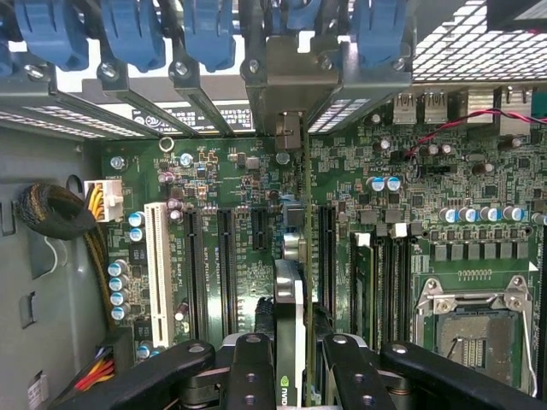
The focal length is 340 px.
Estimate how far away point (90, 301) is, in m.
0.20
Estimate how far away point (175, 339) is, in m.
0.21
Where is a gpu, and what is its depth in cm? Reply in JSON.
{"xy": [290, 294], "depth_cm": 13.4}
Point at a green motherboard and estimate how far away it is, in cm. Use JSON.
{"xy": [214, 179], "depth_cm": 20.4}
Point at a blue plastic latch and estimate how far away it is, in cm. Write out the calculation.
Location: (129, 34)
Edges: (107, 39), (160, 28)
Apparent span = √((160 − 107)² + (39 − 28)²) = 54 px
Physical span ≈ 1.3 cm
Depth = focal length × physical span / apparent span = 340 × 1.3 / 54 = 8.2 cm
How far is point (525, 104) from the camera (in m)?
0.18
